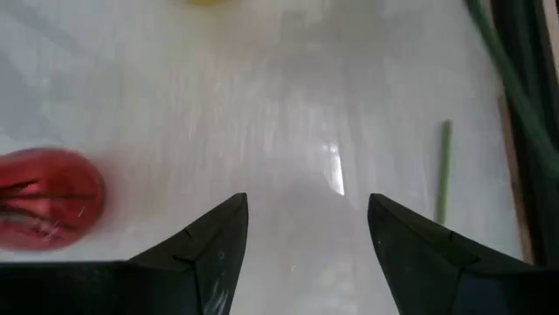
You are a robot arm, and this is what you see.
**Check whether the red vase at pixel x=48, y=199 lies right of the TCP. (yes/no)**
no

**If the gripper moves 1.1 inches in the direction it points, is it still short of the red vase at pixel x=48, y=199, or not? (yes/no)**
yes

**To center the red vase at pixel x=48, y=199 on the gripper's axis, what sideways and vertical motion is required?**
5.9 inches left, 1.0 inches down

